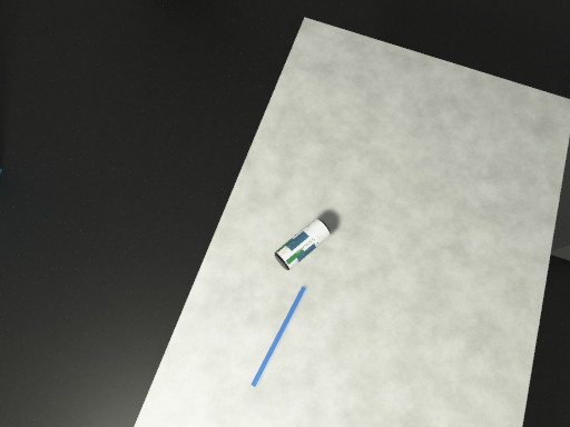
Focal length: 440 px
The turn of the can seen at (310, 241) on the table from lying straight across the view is 41°.
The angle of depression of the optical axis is 72°.
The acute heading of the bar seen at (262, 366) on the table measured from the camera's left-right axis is 62°.
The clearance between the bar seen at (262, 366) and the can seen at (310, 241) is 4.7 centimetres.
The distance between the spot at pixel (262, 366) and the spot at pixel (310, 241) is 29.1 centimetres.
